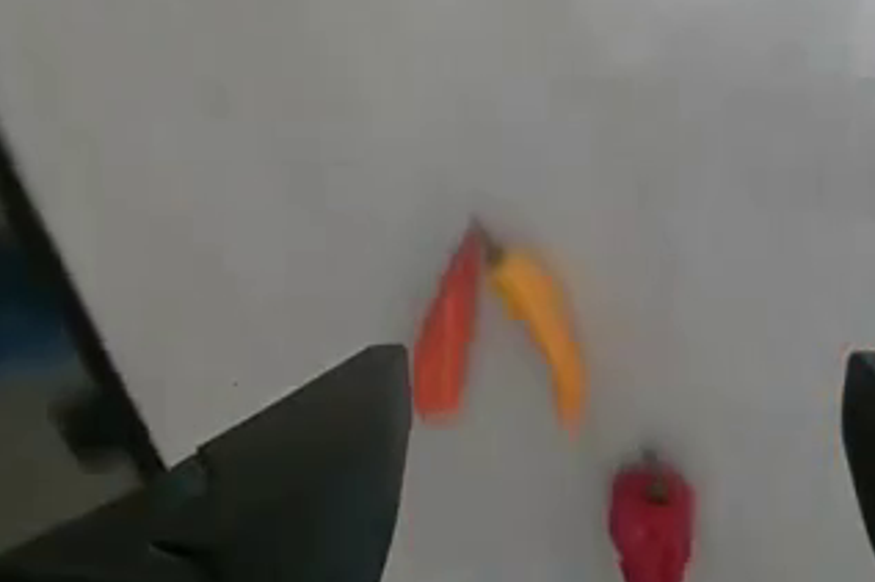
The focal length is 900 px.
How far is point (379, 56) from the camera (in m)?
0.251
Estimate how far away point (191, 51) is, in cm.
26.4
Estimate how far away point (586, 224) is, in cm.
24.7
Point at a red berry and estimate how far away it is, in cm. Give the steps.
Pixel: (650, 525)
Endpoints: (611, 529), (694, 529)
Size in pixels = 694 - 611 = 83 px
Actual size: about 2.2 cm
Distance = focal length * actual size / size in pixels = 900 * 2.2 / 83 = 23.9 cm
